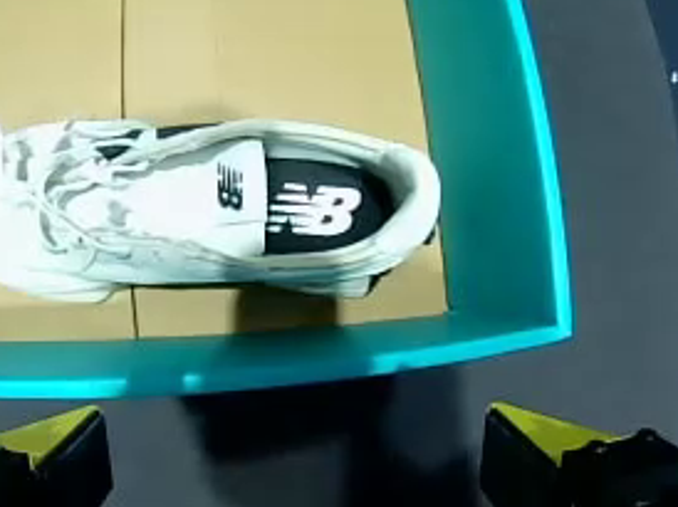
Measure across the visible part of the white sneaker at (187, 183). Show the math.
Real span ≈ 7.5 cm
Endpoints: (186, 284), (189, 126)
Span in pixels = sqrt((189 - 186)^2 + (284 - 126)^2) = 158 px
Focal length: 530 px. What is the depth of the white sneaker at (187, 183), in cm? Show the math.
Depth = focal length * real span / span in pixels = 530 * 7.5 / 158 = 25.2 cm
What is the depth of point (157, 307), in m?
0.328
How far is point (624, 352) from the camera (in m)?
0.376
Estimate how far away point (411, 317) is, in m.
0.343
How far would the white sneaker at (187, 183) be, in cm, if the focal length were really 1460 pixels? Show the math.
Depth = focal length * real span / span in pixels = 1460 * 7.5 / 158 = 69.3 cm
